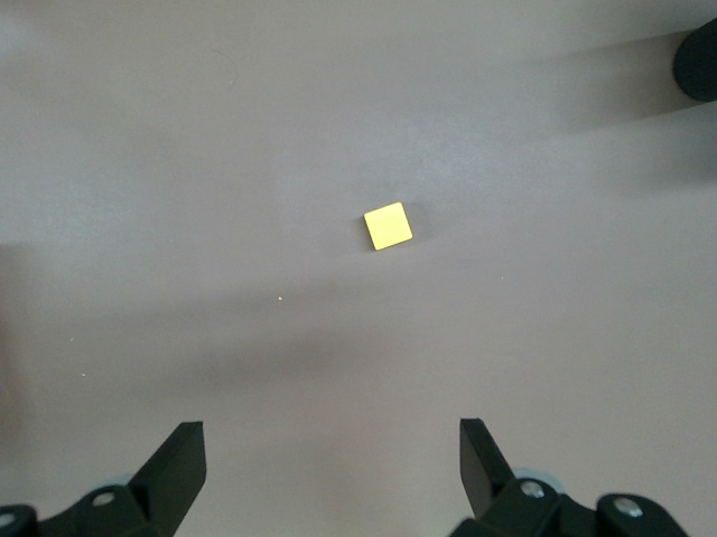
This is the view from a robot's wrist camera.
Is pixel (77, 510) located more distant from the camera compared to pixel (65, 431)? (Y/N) N.
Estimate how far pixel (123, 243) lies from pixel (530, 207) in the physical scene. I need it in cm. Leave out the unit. 56.6
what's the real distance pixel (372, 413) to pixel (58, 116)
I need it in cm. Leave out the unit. 60.0
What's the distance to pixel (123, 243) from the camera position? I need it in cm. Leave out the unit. 60.6
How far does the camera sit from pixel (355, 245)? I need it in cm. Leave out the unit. 59.9
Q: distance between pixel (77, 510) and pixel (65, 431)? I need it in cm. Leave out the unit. 69.2
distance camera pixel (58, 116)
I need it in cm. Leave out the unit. 58.6
